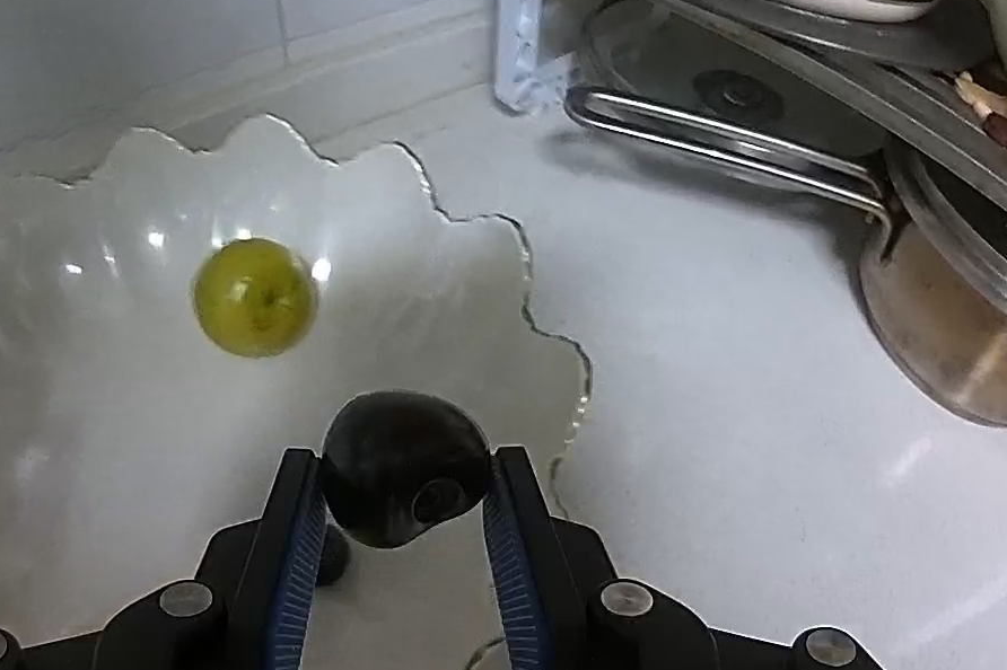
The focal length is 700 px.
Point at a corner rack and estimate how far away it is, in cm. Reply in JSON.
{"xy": [884, 96], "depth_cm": 21.0}
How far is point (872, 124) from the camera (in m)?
0.325
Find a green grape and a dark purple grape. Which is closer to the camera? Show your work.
Green grape: at (255, 298), depth ≈ 26.5 cm
Dark purple grape: at (405, 465), depth ≈ 10.9 cm
Compare the depths: 10.9 < 26.5
Answer: dark purple grape
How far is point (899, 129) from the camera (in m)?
0.207
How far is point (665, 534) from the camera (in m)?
0.235
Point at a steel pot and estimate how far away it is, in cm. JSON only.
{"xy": [981, 341], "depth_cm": 22.2}
